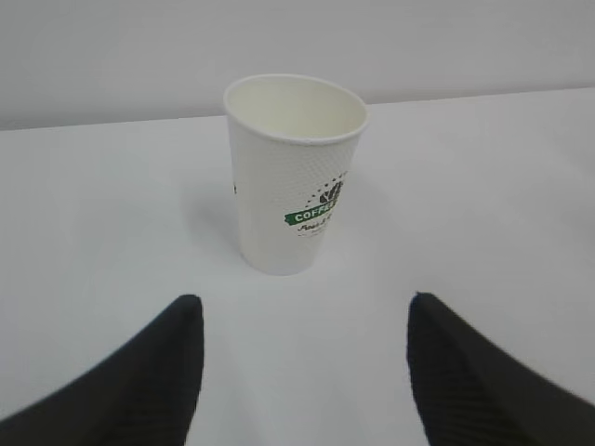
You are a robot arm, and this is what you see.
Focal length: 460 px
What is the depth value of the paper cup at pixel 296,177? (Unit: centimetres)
Its depth is about 25.6 centimetres.
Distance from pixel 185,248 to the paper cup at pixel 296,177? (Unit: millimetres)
Somewhere around 116 millimetres.
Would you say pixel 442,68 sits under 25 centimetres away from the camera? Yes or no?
no
